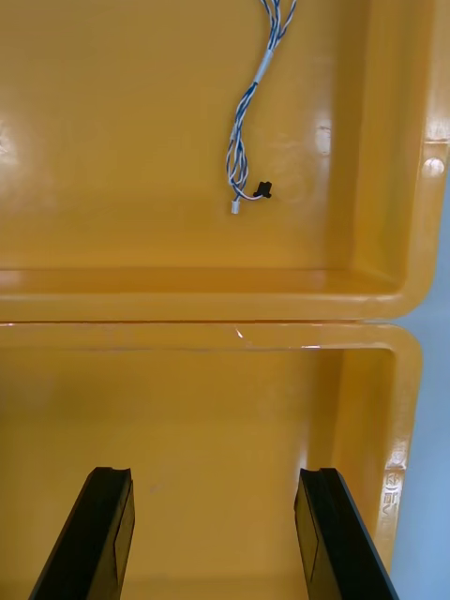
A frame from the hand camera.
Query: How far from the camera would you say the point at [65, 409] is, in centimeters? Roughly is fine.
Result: Looks like 28cm.
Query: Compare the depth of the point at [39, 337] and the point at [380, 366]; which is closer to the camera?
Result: That would be the point at [39, 337].
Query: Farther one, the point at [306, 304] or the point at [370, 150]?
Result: Probably the point at [370, 150].
